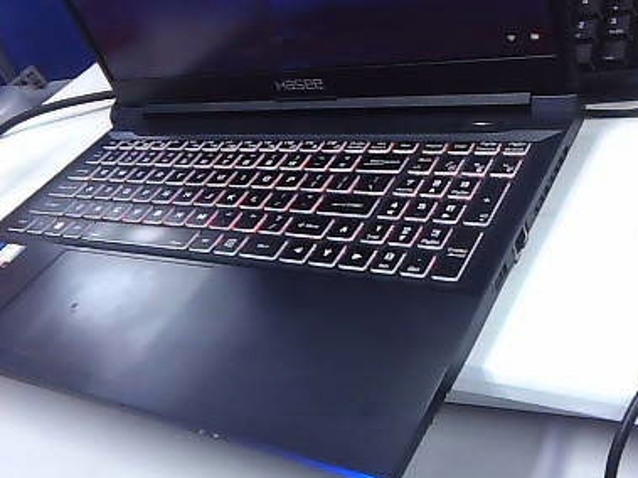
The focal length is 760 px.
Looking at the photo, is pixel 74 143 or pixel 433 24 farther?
pixel 74 143

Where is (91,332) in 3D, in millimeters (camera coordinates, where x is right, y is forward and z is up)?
(-109, 382, -45)

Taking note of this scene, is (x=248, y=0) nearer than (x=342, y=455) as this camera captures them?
No

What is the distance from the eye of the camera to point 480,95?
0.419 metres

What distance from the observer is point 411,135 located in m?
0.431

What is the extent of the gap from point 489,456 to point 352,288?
94mm

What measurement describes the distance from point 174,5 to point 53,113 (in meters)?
0.272

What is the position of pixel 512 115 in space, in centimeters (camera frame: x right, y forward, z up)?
(10.6, 41.0, 6.8)

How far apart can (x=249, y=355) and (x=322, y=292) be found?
0.043 meters

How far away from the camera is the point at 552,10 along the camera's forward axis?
36.8 centimetres

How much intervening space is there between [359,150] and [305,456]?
0.210m

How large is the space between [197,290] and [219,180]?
110mm

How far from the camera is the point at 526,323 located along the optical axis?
0.312m

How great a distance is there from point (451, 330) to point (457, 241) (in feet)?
0.183

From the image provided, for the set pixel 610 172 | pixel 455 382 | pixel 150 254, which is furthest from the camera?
pixel 150 254

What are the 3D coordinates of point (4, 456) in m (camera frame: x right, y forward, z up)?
(-0.175, 0.449, -0.122)

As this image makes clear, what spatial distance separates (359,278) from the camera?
0.341 m

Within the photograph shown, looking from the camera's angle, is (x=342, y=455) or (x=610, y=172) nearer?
(x=342, y=455)

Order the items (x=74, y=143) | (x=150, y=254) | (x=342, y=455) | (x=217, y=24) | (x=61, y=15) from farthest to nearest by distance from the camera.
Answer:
(x=61, y=15) → (x=74, y=143) → (x=217, y=24) → (x=150, y=254) → (x=342, y=455)

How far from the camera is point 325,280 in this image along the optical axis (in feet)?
1.141

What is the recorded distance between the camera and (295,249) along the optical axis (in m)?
0.381

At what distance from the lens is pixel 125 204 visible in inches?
19.14

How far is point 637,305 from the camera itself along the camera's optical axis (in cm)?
29.8
